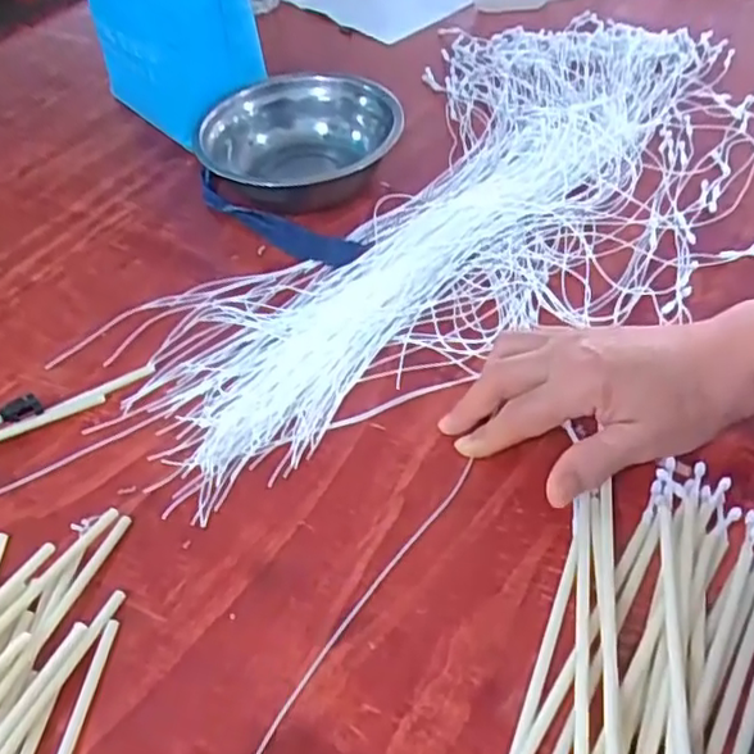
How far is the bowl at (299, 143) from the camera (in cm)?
62.6
